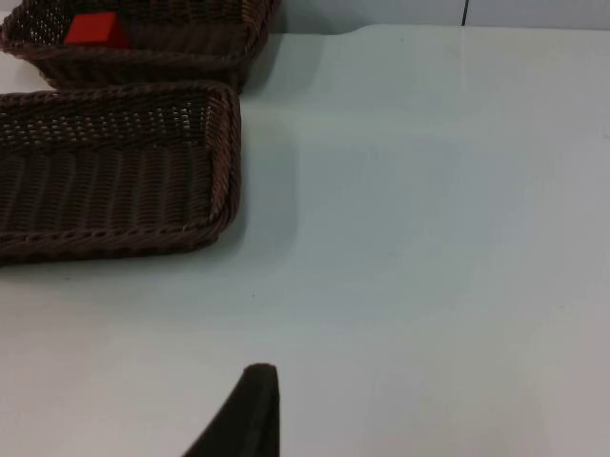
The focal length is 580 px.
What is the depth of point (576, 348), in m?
0.425
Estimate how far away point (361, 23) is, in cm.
74.6
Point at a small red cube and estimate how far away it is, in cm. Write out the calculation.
Pixel: (96, 29)
Edge pixels: (69, 30), (123, 30)
Size in pixels = 123 − 69 = 54 px
True size ≈ 5.7 cm
Distance from the camera = focal length × true size ÷ size in pixels = 580 × 5.7 ÷ 54 = 61.2 cm
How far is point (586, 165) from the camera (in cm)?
55.1
